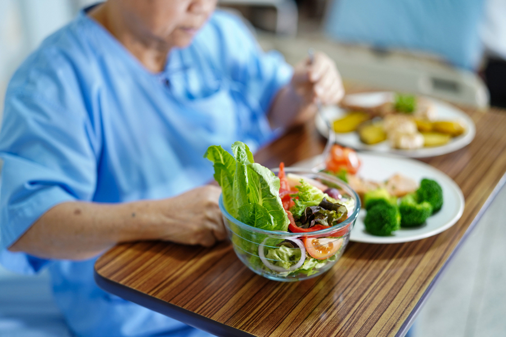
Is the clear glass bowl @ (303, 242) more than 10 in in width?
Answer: No.
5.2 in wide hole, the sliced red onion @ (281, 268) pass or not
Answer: Yes.
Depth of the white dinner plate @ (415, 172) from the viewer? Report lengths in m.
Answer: Approx. 1.072 m.
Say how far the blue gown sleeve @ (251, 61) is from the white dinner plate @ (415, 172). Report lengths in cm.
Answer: Approx. 43.9 cm.
